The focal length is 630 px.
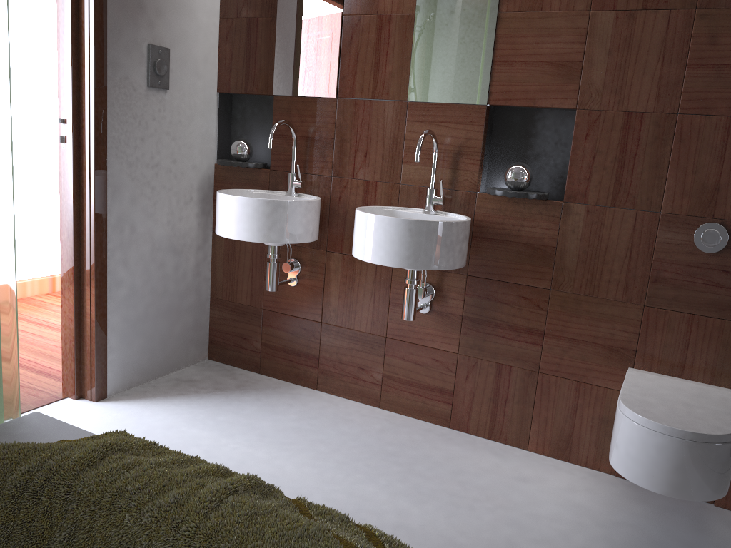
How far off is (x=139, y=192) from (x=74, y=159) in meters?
0.28

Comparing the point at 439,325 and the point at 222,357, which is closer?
the point at 439,325

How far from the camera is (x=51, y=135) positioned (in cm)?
390

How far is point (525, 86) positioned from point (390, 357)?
1.18 meters

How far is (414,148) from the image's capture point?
8.07ft

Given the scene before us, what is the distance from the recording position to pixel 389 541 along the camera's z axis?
3.36ft

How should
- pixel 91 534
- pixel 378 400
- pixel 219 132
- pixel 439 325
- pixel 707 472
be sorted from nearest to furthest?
pixel 91 534 → pixel 707 472 → pixel 439 325 → pixel 378 400 → pixel 219 132

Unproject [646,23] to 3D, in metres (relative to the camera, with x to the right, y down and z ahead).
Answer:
(0.90, -0.80, 2.03)

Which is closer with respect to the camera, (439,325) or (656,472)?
(656,472)

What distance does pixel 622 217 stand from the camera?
84.5 inches

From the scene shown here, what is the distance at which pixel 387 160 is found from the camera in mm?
2519

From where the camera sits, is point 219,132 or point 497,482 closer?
point 497,482

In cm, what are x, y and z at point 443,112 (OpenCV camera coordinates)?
(29, -61, 238)

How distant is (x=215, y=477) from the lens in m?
1.13

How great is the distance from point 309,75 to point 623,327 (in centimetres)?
157

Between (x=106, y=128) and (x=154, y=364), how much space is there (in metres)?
1.04

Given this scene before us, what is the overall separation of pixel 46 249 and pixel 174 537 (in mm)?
3545

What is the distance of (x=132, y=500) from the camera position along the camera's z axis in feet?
3.33

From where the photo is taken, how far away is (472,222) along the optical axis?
239 centimetres

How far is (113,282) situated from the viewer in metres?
2.51

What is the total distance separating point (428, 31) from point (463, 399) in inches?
56.0

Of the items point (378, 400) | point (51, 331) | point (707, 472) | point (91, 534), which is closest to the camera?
point (91, 534)

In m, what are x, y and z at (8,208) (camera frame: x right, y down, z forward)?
(-0.73, -0.13, 1.30)
